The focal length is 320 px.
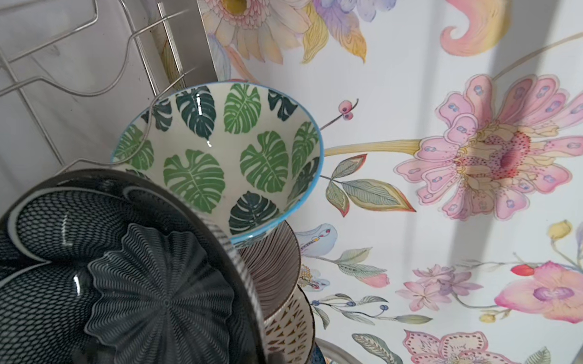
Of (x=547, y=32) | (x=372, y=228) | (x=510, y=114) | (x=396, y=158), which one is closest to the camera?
(x=547, y=32)

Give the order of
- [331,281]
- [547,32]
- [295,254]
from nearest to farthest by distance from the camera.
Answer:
[295,254] → [547,32] → [331,281]

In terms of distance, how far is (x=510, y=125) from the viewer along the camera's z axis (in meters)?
0.304

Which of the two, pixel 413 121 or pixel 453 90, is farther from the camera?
pixel 413 121

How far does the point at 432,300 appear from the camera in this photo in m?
0.456

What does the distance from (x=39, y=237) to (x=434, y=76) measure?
0.984 feet

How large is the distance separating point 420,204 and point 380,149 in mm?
81

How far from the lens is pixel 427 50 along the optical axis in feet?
0.922

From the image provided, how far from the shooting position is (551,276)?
38.9cm

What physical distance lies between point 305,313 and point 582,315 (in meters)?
0.362

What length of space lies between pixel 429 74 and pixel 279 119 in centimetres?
16.3

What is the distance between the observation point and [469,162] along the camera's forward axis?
332 millimetres

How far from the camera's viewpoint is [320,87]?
314 millimetres

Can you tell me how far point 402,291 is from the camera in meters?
0.461

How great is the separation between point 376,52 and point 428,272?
0.906 ft

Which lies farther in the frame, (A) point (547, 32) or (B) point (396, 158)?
(B) point (396, 158)

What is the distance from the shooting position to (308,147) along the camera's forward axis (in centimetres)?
17.8

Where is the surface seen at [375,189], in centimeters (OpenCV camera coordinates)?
(9.2, 0.9, 37.4)

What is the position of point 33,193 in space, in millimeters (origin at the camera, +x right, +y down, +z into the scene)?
(-86, 4, 98)

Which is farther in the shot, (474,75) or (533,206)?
(533,206)

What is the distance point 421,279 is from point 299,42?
12.79 inches

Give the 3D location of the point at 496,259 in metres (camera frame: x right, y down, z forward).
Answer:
(0.233, 0.085, 0.393)

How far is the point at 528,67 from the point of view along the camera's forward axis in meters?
0.275
